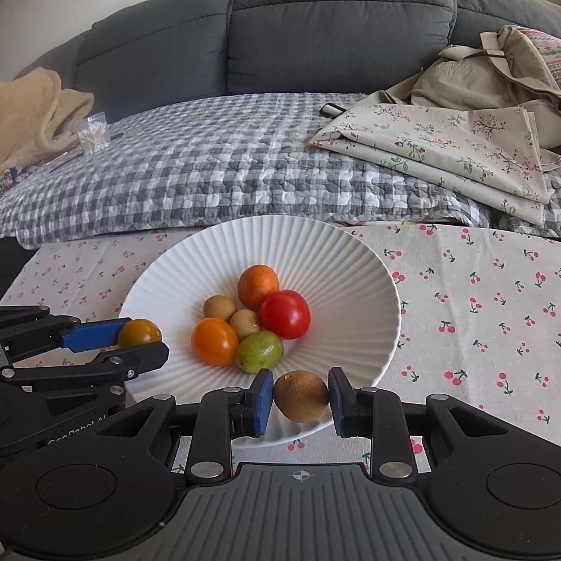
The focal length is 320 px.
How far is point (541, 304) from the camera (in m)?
0.24
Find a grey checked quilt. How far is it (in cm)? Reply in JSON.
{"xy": [215, 164], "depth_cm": 37.5}
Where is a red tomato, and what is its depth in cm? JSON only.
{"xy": [284, 313], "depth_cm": 23.2}
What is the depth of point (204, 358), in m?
0.22
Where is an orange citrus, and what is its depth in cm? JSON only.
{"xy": [258, 284], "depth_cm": 24.8}
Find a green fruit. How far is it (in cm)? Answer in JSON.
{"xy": [259, 352], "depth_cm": 21.6}
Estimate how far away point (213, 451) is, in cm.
6.4
